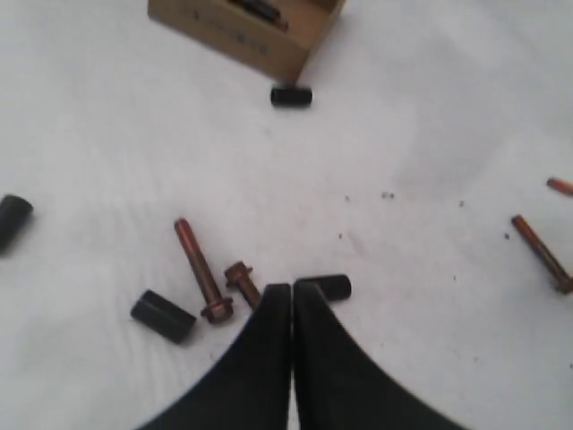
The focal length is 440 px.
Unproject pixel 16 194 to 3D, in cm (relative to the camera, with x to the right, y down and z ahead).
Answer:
(-16.5, -0.1, 27.2)

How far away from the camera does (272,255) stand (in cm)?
29.5

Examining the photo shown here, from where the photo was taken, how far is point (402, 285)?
12.19 inches

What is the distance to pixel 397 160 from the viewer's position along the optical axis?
37.6 cm

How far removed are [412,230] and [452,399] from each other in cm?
11.8

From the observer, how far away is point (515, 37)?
54.7cm

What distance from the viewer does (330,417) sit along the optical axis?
2.44 inches

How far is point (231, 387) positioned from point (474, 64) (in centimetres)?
50.2

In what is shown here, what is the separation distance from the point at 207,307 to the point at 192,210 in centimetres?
7.2

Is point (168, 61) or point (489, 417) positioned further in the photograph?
point (168, 61)

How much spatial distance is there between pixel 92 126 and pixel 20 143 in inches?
1.80

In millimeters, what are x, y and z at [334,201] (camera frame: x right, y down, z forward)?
(36, 4, 334)

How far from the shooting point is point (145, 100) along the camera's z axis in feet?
1.114

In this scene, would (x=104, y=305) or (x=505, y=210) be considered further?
(x=505, y=210)

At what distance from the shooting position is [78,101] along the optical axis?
32.2 cm

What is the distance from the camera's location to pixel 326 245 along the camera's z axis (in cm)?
31.1

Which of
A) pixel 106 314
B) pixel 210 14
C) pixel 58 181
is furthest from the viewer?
pixel 210 14
